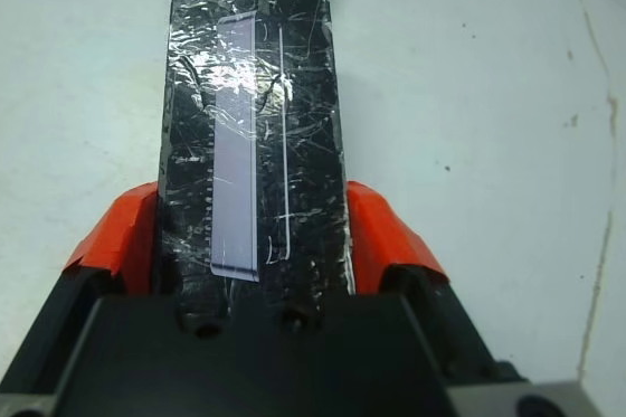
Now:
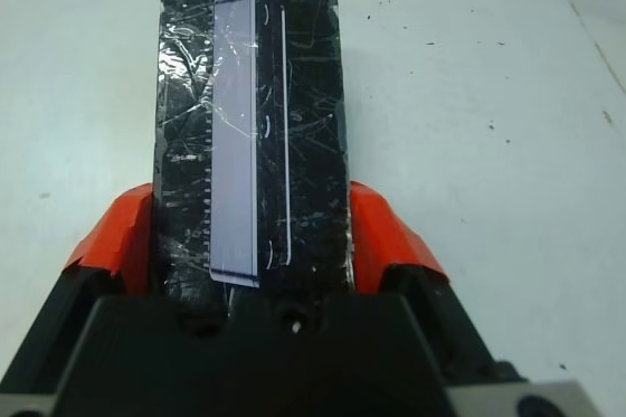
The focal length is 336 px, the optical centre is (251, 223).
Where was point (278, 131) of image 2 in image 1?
moved
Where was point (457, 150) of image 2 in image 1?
[435, 29]
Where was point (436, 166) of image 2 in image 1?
[413, 31]
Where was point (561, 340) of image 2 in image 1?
[463, 156]
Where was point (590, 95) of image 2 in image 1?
[573, 43]
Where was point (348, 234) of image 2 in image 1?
moved
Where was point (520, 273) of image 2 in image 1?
[448, 109]
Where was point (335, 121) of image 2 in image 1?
moved
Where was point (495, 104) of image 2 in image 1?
[482, 17]
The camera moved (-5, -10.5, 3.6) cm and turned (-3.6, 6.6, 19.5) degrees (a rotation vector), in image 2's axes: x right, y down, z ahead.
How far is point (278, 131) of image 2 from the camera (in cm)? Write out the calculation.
In image 1: it moved, so can't triangulate
Depth by eye ≈ 10.4 cm
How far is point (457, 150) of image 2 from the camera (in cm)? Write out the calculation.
In image 1: (435, 29)
Lens distortion: small
Corrected for the turn = (435, 29) rotated by (3.6, -6.6, -19.5) degrees = (318, -35)
Shift in y = -35 − 150 = -185 px
Pixels from centre = -35 − 223 = -258 px
Depth = (focal length × move down − pixels from centre × move ahead) / shift = (336 × (-10.5) − (-258) × 3.6) / (-185) = (-3528 − (-928.8)) / (-185) = -2599.2 / (-185) = 14.0 cm
